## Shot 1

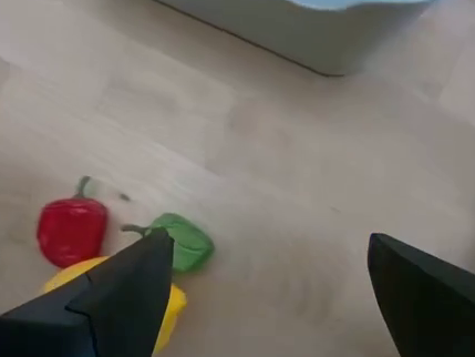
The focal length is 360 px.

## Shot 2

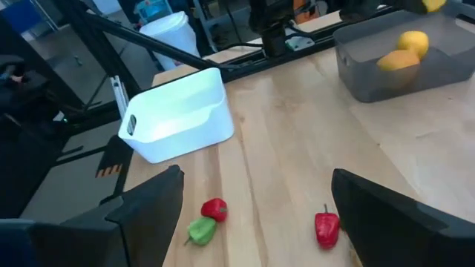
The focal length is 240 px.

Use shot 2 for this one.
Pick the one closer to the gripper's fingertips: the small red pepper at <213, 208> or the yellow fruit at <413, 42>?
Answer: small red pepper
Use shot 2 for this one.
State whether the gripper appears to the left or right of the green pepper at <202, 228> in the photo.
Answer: right
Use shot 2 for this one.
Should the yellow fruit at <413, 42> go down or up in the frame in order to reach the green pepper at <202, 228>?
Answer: down
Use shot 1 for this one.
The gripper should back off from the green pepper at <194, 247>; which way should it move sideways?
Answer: right
